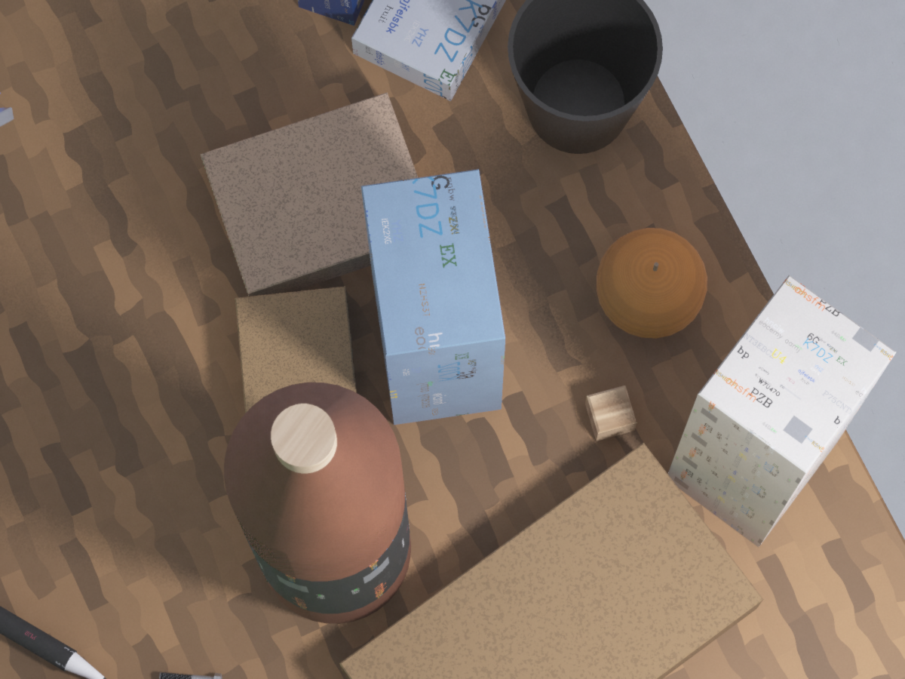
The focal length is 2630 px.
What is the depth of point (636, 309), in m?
1.509
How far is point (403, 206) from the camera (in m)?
1.400
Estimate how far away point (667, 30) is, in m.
2.303
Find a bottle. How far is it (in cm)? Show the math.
Position in the image: (321, 500)
Endpoints: (236, 516), (404, 490)
Size in pixels = √((404 - 236)² + (516 - 490)²) = 170 px
Physical size ≈ 8.4 cm
Depth = focal length · physical size / size in pixels = 2630 · 8.4 / 170 = 130.0 cm
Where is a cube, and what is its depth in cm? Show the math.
Position in the image: (610, 413)
Endpoints: (604, 391), (617, 435)
Size in pixels = √((617 - 604)² + (435 - 391)²) = 46 px
Physical size ≈ 2.6 cm
Depth = focal length · physical size / size in pixels = 2630 · 2.6 / 46 = 148.7 cm
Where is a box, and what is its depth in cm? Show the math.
Position in the image: (306, 194)
Endpoints: (225, 230), (413, 167)
Size in pixels = √((413 - 225)² + (230 - 167)²) = 198 px
Physical size ≈ 11.7 cm
Depth = focal length · physical size / size in pixels = 2630 · 11.7 / 198 = 155.4 cm
